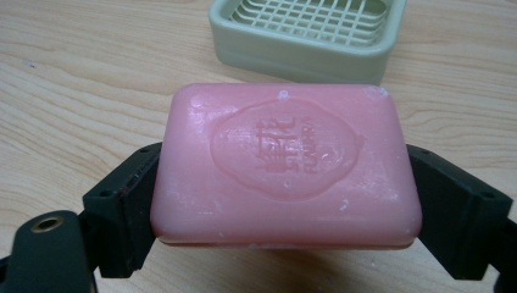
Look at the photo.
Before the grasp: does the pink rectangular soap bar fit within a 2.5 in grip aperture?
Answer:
yes
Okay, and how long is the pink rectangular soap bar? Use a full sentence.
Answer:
Judging from the image, the pink rectangular soap bar is about 2.8 in long.
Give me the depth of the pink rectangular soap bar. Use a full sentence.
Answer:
The pink rectangular soap bar sits 2.9 in from the camera.
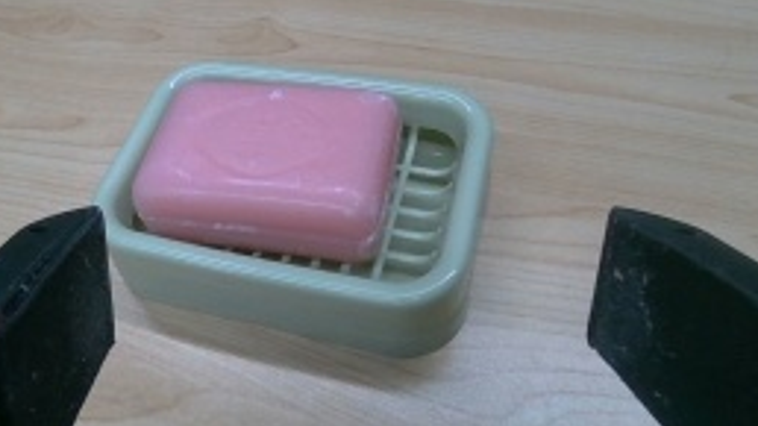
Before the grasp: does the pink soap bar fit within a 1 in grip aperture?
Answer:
no
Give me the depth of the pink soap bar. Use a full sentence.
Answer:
The pink soap bar sits 7.5 in from the camera.
